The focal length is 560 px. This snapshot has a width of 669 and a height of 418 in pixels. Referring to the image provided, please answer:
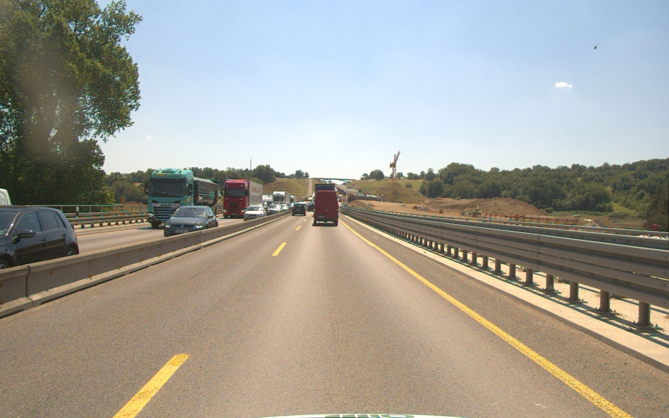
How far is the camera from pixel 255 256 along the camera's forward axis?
17147 mm

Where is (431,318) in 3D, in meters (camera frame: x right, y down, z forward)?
(1.29, 1.52, 7.96)

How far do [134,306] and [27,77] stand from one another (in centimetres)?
4918

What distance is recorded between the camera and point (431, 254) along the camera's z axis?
1791 centimetres

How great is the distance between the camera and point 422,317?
25.9ft

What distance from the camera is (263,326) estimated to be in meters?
7.28

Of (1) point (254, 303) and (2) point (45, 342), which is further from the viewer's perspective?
(1) point (254, 303)

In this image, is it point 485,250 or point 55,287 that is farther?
point 485,250

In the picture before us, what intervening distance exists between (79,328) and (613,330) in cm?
657

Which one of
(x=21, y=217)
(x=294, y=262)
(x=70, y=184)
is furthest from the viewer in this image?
(x=70, y=184)

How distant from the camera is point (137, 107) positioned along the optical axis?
59125 millimetres

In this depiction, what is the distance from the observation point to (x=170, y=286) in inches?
417

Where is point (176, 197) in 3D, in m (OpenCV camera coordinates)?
(-10.32, -0.49, 35.63)

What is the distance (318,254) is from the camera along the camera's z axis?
709 inches

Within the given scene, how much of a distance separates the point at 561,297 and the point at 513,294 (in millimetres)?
803

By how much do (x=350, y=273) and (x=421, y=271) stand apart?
191 centimetres

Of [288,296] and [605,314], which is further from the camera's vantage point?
[288,296]

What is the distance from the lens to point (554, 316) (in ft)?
26.6

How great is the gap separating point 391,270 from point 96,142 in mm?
53063

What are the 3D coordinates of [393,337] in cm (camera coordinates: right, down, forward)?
(65, 153, 686)

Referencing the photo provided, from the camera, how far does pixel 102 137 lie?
56.0m

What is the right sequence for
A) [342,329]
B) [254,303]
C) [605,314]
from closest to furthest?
[342,329] < [605,314] < [254,303]

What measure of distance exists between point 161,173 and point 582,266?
31.5 m
